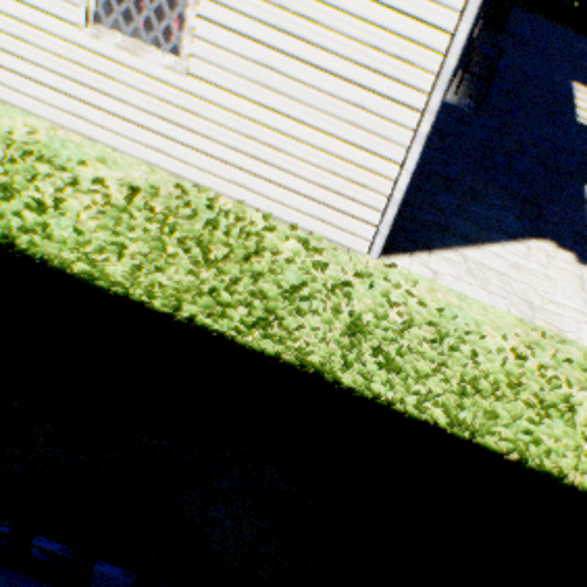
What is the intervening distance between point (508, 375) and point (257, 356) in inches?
86.8

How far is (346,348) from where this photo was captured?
207 inches

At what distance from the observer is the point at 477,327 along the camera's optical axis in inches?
242

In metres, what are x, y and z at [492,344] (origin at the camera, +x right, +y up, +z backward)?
(1.86, -0.48, -5.98)

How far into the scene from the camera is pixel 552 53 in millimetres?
18415

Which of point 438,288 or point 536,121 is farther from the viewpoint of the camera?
point 536,121

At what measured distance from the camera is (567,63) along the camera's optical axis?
17.9 metres

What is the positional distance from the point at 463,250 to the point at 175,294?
3519mm

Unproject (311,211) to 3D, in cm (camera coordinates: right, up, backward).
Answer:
(21, 78, -661)

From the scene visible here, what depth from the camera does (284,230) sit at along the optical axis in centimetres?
651

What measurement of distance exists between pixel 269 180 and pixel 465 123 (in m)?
5.65

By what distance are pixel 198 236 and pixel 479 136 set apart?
645 centimetres

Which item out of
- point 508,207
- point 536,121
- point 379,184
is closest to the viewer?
point 379,184

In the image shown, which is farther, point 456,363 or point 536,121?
point 536,121

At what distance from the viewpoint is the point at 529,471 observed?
459cm

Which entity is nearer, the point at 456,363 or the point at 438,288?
the point at 456,363

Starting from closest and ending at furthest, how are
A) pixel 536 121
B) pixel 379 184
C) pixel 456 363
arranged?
pixel 456 363 < pixel 379 184 < pixel 536 121

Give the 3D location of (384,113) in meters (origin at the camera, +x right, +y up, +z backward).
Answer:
(0.82, 1.55, -5.91)

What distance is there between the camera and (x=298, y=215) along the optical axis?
667 centimetres

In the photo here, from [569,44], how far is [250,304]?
1903cm

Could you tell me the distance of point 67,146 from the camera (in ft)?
22.3

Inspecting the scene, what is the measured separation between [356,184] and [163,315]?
234cm

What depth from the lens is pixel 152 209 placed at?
20.4 ft
